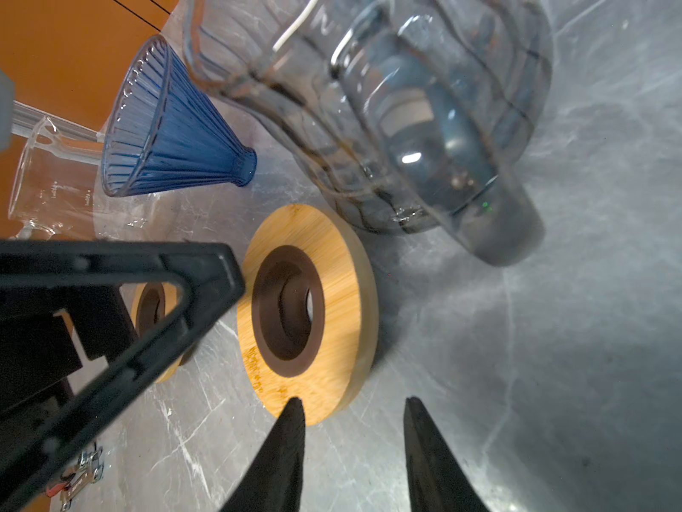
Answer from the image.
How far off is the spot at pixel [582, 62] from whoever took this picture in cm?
10.0

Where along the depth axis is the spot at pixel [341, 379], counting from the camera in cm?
11.7

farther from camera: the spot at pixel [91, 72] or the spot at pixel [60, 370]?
spot at pixel [91, 72]

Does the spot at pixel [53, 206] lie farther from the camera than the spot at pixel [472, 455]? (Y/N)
Y

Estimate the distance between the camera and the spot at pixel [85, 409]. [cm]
6.5

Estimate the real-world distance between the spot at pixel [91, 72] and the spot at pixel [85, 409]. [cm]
71.0

